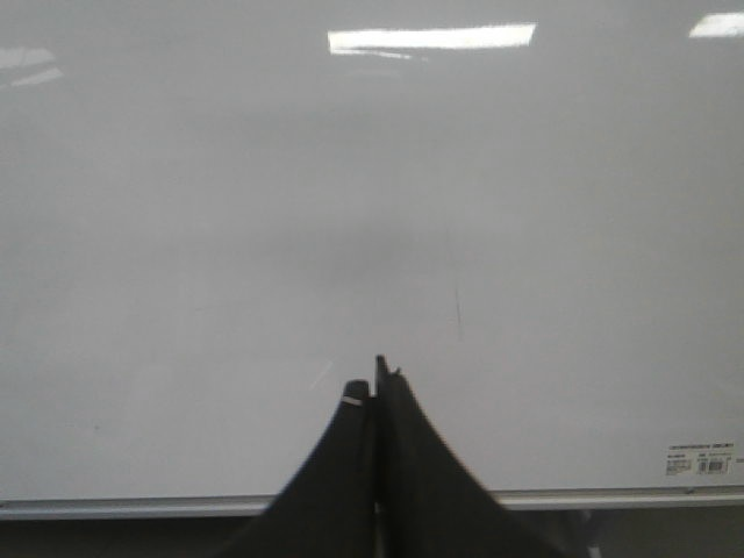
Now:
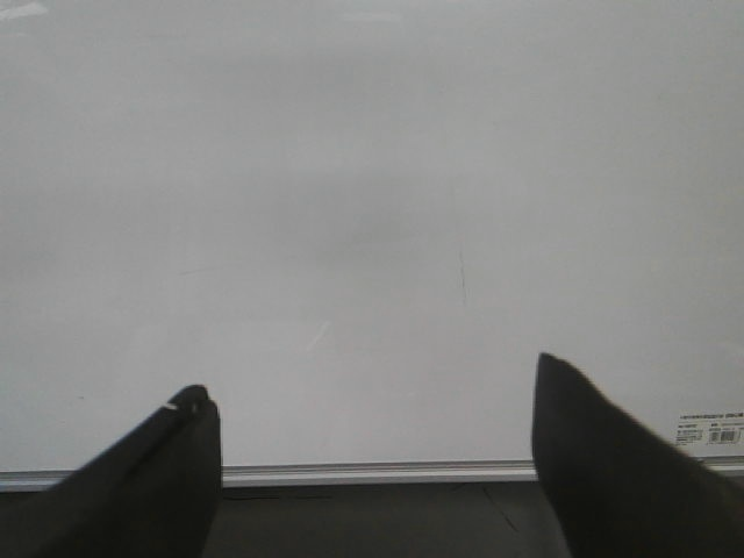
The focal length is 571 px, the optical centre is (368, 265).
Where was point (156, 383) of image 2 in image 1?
[168, 417]
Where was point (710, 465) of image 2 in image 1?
[698, 495]
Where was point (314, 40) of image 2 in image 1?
[319, 100]
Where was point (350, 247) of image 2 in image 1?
[352, 285]
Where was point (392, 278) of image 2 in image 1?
[391, 314]
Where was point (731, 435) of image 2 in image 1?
[719, 465]
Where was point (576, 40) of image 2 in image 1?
[553, 98]
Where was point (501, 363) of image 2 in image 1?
[496, 395]
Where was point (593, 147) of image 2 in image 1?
[573, 193]
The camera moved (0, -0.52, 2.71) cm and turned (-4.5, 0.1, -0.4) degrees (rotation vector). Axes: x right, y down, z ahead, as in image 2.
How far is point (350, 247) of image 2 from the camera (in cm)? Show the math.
Same point in image 1: (352, 285)
Lens distortion: small
Without the rotation = (352, 285) rotated by (4.5, -0.1, 0.4) degrees = (351, 240)
Disparity in y = 240 - 247 = -7 px, too small to triangulate
Depth ≈ 35.7 cm
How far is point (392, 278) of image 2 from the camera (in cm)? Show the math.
Same point in image 1: (391, 314)
Lens distortion: small
Without the rotation = (391, 314) rotated by (4.5, -0.1, 0.4) degrees = (390, 269)
Disparity in y = 269 - 278 = -9 px, too small to triangulate
Depth ≈ 36.5 cm
